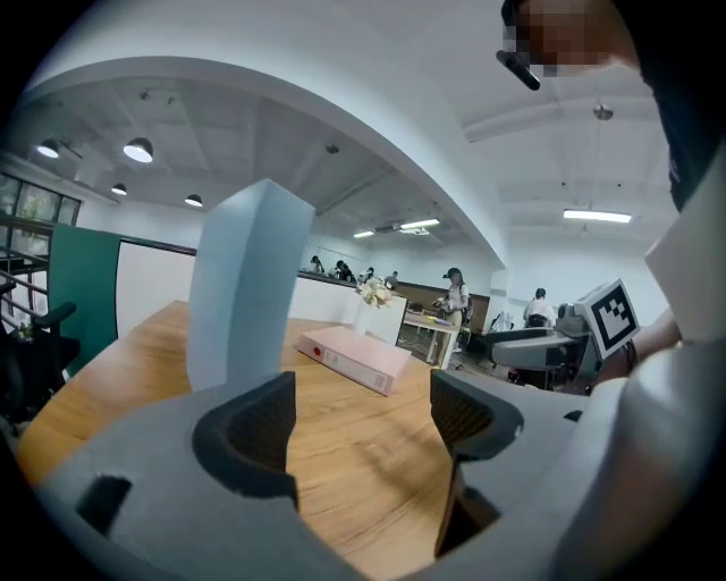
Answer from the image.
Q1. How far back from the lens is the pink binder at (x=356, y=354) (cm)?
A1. 46.6 centimeters

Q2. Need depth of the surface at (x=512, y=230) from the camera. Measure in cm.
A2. 339.4 centimeters

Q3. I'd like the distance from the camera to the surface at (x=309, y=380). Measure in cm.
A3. 37.5 centimeters

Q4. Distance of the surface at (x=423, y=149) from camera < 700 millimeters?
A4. No

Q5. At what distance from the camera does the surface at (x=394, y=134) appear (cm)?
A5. 109.1 centimeters

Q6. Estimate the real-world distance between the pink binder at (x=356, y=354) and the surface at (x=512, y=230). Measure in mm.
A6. 5064 millimeters

